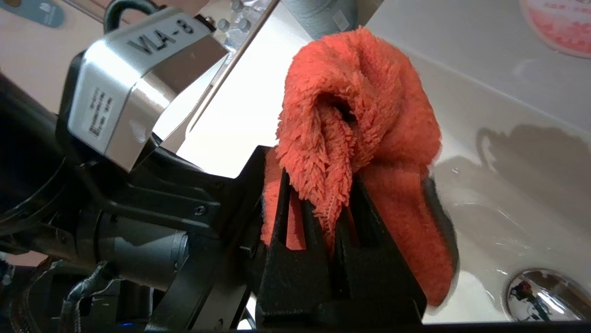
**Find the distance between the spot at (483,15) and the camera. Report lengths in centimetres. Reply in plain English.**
The estimated depth of the spot at (483,15) from the camera is 27.0cm.

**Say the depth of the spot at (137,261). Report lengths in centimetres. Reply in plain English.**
The spot at (137,261) has a depth from the camera of 14.5cm.

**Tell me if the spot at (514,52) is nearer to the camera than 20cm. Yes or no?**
No.

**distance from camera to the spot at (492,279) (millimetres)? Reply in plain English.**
The z-distance from the camera to the spot at (492,279) is 310mm.

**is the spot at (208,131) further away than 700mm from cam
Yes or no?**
No.

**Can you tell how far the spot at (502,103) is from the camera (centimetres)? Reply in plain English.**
From the viewpoint of this photo, the spot at (502,103) is 24.8cm away.

